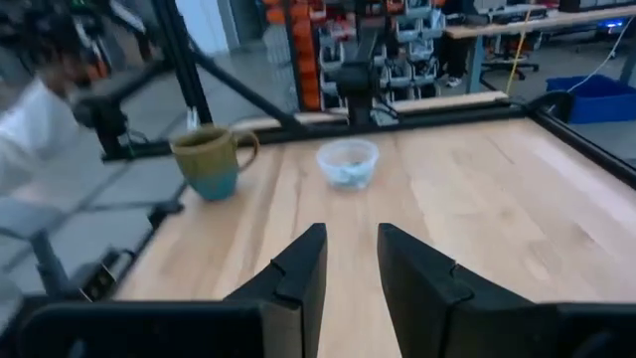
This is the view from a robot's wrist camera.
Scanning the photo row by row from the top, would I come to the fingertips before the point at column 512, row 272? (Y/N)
Y
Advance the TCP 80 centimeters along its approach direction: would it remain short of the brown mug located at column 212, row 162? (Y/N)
N
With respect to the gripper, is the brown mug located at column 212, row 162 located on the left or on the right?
left
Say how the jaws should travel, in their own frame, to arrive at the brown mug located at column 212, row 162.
18.2 centimeters to the left, then 9.8 centimeters down, then 39.1 centimeters forward
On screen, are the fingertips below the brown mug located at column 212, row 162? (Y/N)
Y
